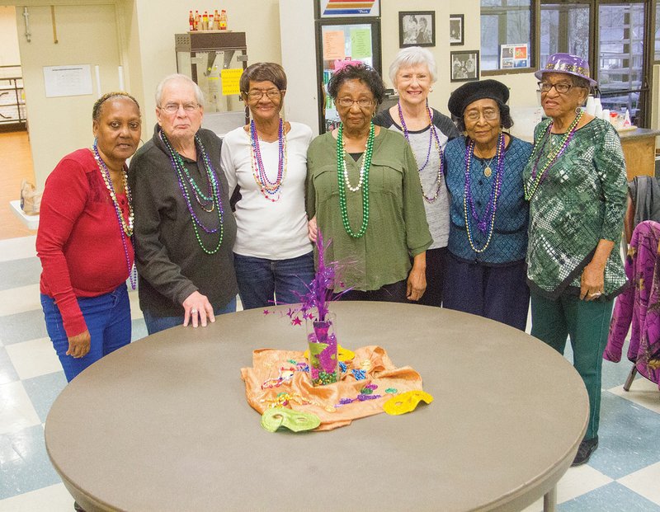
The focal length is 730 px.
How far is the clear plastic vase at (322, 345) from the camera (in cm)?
197.0
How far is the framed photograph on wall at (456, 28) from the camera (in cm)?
717.2
